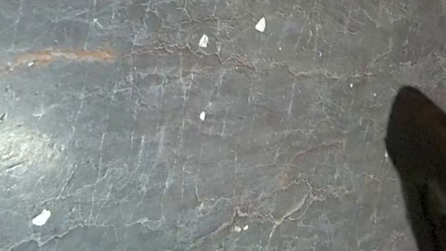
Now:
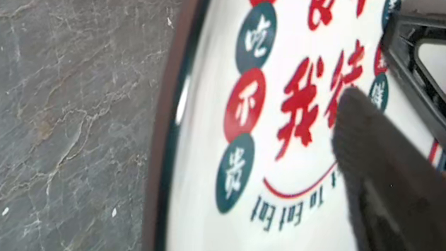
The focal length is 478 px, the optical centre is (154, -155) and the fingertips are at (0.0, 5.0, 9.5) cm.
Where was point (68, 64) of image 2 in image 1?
[314, 139]
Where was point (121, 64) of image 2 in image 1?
[343, 166]
